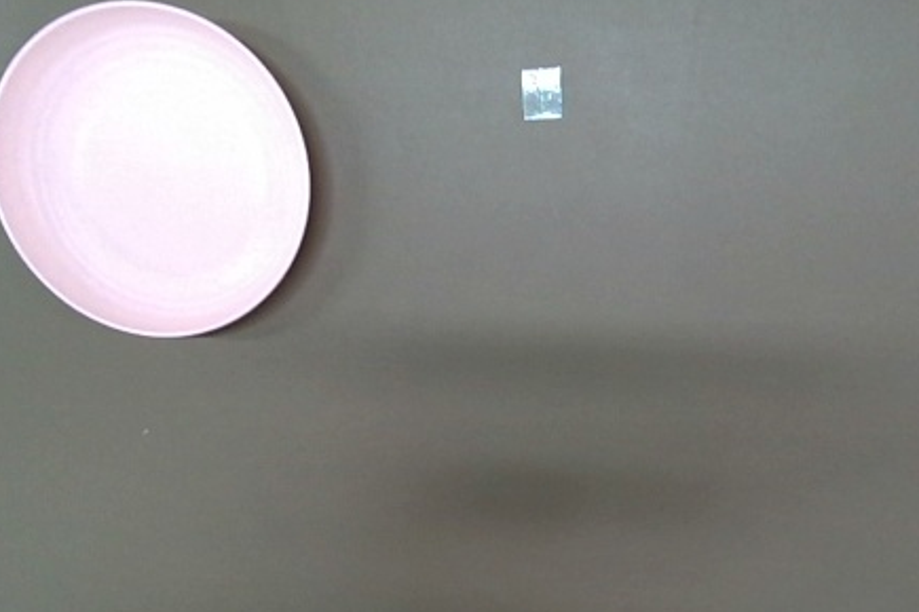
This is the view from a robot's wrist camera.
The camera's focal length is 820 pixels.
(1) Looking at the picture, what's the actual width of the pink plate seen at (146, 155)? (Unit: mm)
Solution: Around 199 mm
